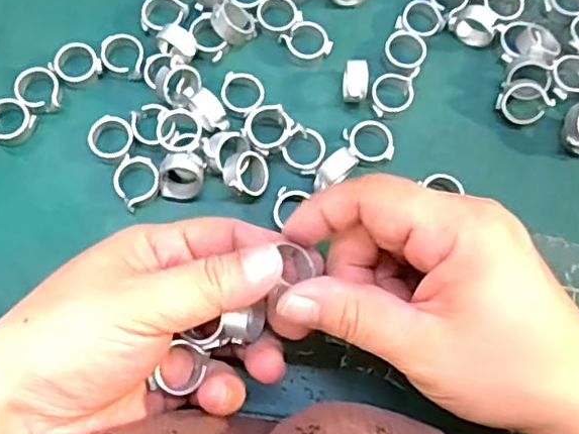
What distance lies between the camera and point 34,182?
0.296m

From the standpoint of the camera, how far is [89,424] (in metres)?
0.217

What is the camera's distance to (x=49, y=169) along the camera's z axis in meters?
0.298

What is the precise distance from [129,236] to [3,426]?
3.03 inches

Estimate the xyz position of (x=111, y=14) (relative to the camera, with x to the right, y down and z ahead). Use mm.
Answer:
(-91, -104, 320)

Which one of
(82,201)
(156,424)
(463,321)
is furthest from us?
(82,201)

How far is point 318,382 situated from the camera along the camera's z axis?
284 millimetres

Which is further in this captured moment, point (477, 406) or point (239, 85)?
point (239, 85)

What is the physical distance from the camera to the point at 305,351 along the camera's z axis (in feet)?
0.933

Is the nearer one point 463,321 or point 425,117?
point 463,321

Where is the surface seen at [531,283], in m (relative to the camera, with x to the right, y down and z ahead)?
(0.076, 0.021, 0.205)

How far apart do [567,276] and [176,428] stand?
0.192 meters

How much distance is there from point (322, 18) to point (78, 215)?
0.159 meters

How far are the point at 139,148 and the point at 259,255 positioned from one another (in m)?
0.113

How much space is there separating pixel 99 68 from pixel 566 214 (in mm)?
237

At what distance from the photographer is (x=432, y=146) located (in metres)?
0.315

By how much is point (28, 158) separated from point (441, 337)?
0.206 metres

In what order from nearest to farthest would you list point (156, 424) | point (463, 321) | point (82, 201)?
point (463, 321), point (156, 424), point (82, 201)

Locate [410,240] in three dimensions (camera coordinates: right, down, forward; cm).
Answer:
(4.0, 0.8, 21.5)

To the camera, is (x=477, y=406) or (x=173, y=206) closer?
(x=477, y=406)

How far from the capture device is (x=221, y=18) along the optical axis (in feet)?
1.012

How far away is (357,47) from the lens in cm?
32.6

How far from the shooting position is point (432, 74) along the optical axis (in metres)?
0.326
